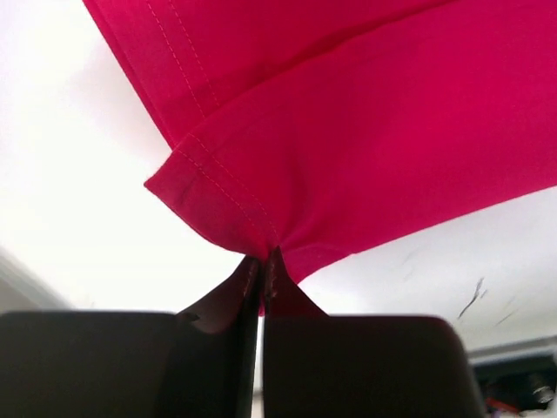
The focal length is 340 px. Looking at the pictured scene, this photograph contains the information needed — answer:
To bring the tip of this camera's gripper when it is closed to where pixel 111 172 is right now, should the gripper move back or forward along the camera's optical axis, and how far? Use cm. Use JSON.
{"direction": "forward", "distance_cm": 2.4}

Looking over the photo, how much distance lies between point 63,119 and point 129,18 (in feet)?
0.201

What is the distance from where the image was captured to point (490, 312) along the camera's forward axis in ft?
0.797

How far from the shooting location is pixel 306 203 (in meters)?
0.160

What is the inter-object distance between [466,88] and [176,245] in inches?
6.66

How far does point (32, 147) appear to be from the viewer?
0.165 meters

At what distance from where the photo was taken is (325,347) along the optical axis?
0.104 ft

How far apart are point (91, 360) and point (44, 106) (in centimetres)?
16.2

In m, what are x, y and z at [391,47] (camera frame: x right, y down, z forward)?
(0.044, -0.064, 0.131)

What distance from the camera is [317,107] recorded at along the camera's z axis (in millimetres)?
144

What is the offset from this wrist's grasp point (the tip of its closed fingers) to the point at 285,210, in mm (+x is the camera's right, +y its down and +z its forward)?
(9, -18, 6)

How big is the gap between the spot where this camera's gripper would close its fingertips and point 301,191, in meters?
0.032

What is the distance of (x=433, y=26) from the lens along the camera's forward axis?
127 mm

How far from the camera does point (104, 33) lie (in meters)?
0.128

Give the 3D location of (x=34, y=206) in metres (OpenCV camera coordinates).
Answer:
(-0.136, -0.003, 0.188)

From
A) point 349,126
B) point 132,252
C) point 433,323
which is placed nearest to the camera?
point 433,323

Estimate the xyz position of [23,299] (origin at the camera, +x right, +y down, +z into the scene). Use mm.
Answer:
(-181, 62, 240)

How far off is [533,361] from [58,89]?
0.374m

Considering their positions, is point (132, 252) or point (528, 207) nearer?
point (528, 207)

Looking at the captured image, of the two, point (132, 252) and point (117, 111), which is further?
point (132, 252)

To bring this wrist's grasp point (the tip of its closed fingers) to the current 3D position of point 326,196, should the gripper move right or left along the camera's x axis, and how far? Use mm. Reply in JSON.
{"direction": "right", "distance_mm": 29}

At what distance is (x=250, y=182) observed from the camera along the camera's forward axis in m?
0.149

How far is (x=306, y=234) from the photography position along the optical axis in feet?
0.542

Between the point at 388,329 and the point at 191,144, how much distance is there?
4.98 inches

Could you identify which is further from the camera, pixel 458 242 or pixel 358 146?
pixel 458 242

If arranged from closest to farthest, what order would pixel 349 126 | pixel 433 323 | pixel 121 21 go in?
pixel 433 323
pixel 121 21
pixel 349 126

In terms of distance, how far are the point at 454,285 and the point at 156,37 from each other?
221mm
